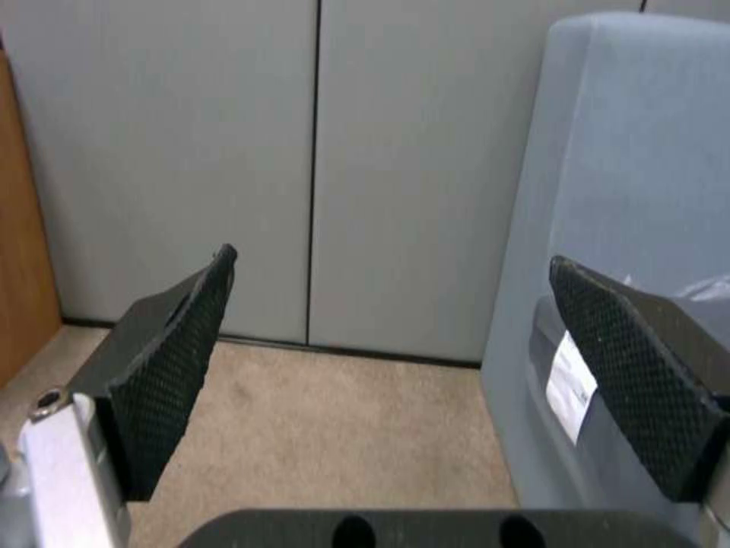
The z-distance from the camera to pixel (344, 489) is 61 cm.
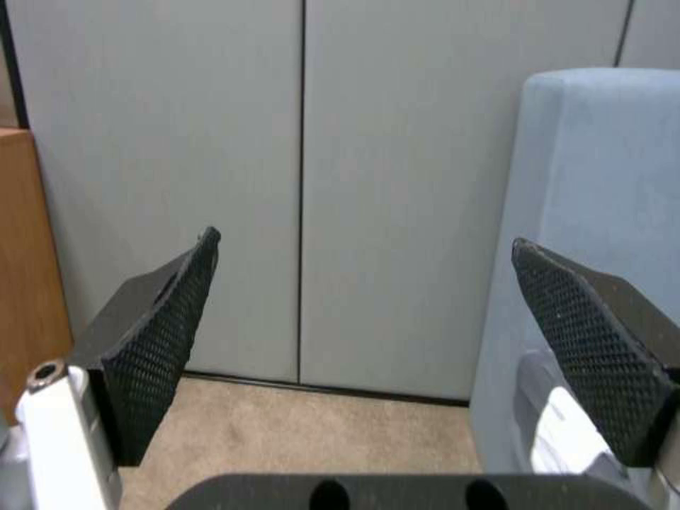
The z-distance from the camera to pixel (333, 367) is 82 cm.
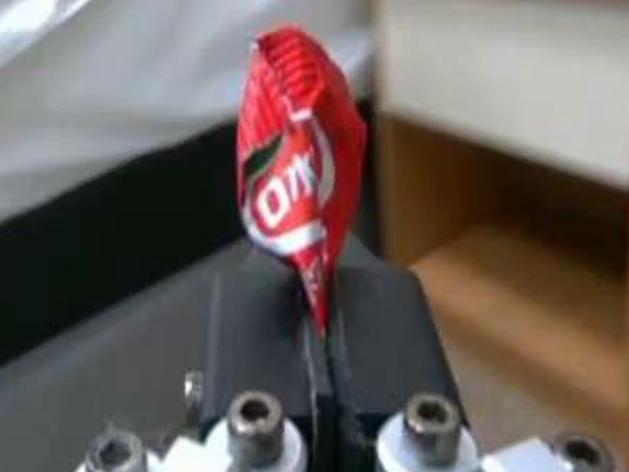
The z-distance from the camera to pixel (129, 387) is 87 cm.
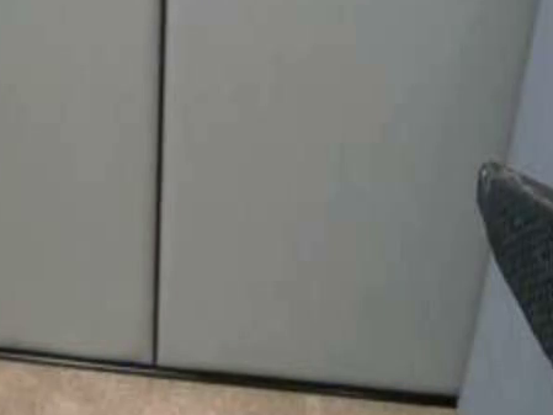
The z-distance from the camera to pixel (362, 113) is 73 cm.
